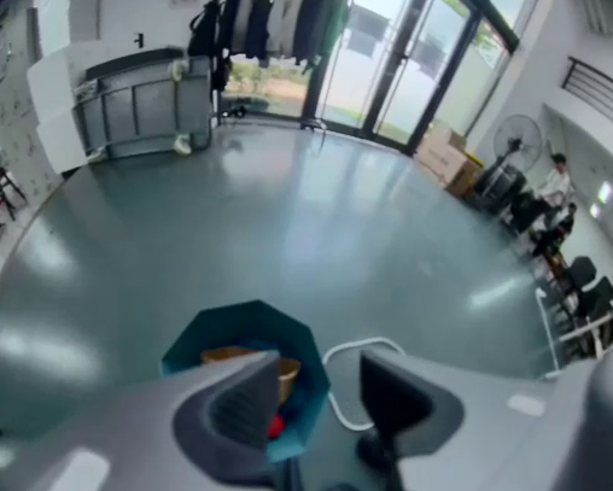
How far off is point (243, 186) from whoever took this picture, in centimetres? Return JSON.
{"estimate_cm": 95.6}

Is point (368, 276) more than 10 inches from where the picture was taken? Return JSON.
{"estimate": true}

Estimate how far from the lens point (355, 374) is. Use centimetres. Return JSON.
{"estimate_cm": 46.1}

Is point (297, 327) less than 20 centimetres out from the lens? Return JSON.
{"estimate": false}

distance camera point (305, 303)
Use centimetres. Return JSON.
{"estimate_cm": 59.4}

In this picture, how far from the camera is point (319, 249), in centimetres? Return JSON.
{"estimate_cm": 76.8}

